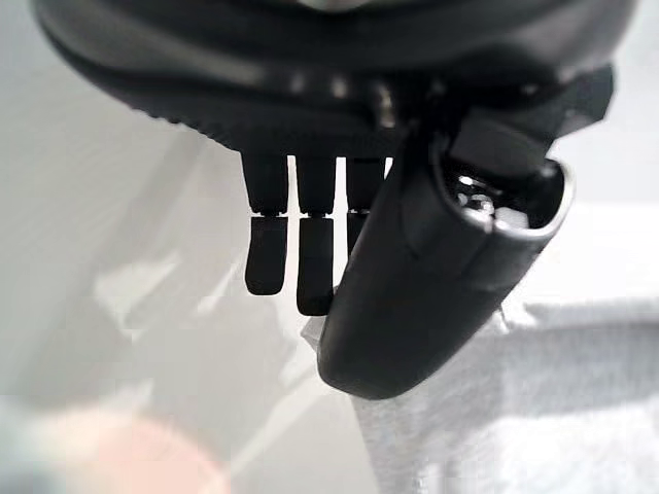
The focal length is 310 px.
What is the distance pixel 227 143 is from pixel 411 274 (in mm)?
63

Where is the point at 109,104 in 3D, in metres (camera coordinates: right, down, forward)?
(-0.229, -0.151, 0.303)

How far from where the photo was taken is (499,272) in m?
0.06

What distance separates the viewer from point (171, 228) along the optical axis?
0.29 metres

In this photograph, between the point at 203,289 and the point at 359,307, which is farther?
the point at 203,289

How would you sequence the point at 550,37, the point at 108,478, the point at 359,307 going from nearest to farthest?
the point at 550,37 → the point at 359,307 → the point at 108,478

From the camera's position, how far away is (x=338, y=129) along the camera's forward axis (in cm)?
6.2

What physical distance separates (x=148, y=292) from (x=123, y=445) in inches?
5.02

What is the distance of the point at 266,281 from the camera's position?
132mm

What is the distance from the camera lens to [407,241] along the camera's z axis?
63 millimetres

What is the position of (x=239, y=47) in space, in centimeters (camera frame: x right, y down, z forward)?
(-1.5, -3.1, 4.6)

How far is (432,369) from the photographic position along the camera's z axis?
89mm

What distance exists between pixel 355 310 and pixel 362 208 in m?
0.07

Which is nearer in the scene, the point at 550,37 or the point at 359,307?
the point at 550,37

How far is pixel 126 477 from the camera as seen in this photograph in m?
0.26

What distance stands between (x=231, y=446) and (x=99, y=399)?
0.12 m

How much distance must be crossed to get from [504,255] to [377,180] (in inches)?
2.98

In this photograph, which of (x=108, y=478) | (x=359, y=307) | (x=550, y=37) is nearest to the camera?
(x=550, y=37)

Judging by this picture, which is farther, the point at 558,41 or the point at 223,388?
the point at 223,388

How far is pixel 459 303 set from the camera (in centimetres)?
7.0

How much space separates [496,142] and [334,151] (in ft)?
0.22

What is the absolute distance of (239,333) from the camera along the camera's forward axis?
0.28 metres

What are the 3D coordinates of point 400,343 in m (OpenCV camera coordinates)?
(0.015, 0.022, 0.082)
